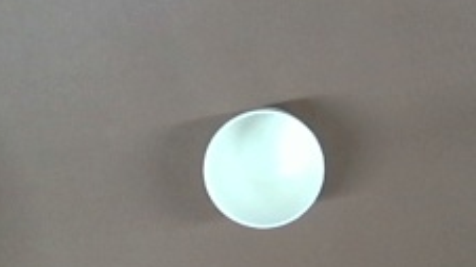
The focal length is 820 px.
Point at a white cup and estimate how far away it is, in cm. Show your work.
Pixel: (264, 167)
Opposite edges: (203, 169), (323, 169)
Span in pixels = 323 - 203 = 120 px
Real span ≈ 8.4 cm
Depth = focal length * real span / span in pixels = 820 * 8.4 / 120 = 57.4 cm
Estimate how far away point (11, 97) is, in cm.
60.5
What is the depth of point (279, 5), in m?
0.592
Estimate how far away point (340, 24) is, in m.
0.593
